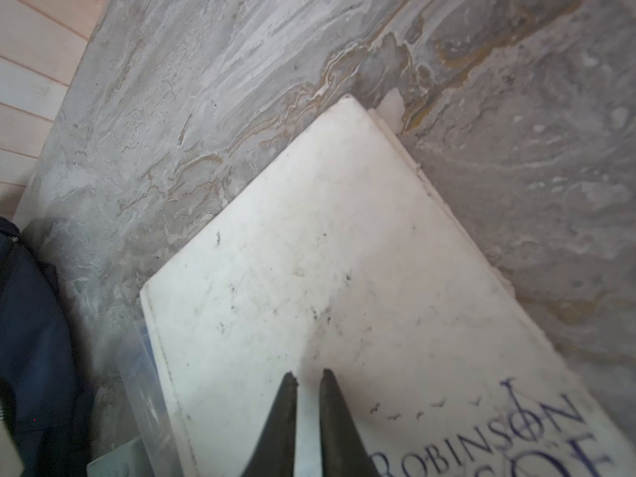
Question: what is distance of the spot at (16,121) to the camera
Report lengths in mm. Digits only.
Answer: 357

Question: Find the distance between the spot at (493,326) and the camera. Report lengths in mm. Digits only.
Answer: 84

Question: What distance separates the spot at (291,293) from the spot at (493,326) in mm? Digits only.
Answer: 71

Question: Which is nearer to us in this shot, the spot at (291,293) or the spot at (132,145)?
Answer: spot at (291,293)

Question: Which is farther away in this picture, the spot at (192,256) or the spot at (360,365)?
Answer: spot at (192,256)

Question: What distance is the spot at (256,76) from the camera at in mm? Digits only.
Answer: 156

